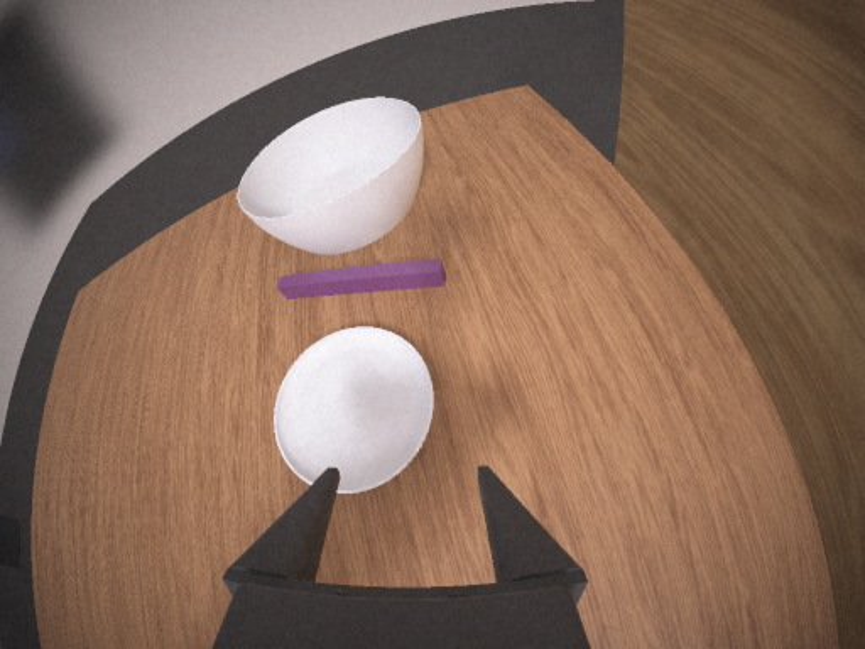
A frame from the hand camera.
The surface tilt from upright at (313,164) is 22 deg.
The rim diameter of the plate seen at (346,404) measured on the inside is 130 mm.
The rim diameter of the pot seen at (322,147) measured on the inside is 205 mm.
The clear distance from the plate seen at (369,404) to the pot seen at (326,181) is 88 mm.
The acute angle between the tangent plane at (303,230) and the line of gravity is 11 deg.
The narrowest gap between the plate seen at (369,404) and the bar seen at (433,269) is 44 mm.
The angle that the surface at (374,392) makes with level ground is 0 deg.
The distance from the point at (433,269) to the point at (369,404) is 121 mm.
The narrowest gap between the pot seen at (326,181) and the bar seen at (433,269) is 26 mm.
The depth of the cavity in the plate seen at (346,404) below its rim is 10 mm.
